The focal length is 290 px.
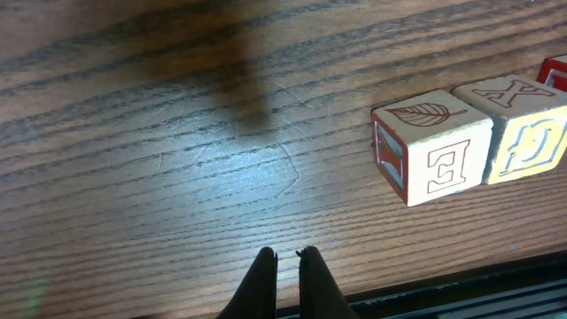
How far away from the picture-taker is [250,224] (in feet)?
0.471

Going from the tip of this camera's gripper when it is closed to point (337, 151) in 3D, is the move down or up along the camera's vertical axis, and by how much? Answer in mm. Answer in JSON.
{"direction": "up", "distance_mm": 38}

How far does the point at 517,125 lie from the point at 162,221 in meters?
0.146

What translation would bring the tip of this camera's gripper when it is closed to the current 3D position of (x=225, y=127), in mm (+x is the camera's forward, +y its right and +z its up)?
(16, -22, 47)

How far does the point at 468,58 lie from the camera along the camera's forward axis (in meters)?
0.114

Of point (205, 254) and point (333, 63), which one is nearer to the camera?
point (333, 63)

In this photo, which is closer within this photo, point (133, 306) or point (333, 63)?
point (333, 63)

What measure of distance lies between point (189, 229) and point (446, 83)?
13.2cm

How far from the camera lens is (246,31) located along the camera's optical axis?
94 mm

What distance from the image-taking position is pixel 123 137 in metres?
0.107

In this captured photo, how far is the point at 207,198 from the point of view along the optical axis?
129 mm

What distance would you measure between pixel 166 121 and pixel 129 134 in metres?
0.014

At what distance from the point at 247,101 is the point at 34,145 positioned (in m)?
0.078

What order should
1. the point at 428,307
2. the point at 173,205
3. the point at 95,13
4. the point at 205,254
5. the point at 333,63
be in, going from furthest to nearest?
1. the point at 428,307
2. the point at 205,254
3. the point at 173,205
4. the point at 333,63
5. the point at 95,13

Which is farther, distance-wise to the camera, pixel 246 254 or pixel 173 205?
pixel 246 254

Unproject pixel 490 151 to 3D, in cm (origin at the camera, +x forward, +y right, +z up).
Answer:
(10.5, 7.6, 0.3)

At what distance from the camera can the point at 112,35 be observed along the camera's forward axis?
88mm

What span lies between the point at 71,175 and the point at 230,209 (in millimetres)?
65

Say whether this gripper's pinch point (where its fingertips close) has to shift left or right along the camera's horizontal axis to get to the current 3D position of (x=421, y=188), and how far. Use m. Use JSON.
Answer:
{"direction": "right", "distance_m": 0.052}

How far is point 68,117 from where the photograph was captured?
0.099m

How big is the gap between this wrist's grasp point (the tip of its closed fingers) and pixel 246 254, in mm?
67

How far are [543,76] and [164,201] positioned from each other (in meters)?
0.173

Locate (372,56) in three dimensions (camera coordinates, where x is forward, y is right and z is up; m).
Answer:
(0.106, 0.033, 0.038)

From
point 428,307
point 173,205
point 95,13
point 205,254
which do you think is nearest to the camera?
point 95,13

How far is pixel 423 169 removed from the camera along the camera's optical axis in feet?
0.333

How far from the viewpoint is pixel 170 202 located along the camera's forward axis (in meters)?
0.127

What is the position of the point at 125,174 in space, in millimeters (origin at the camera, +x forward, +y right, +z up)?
(115, -64, -6)
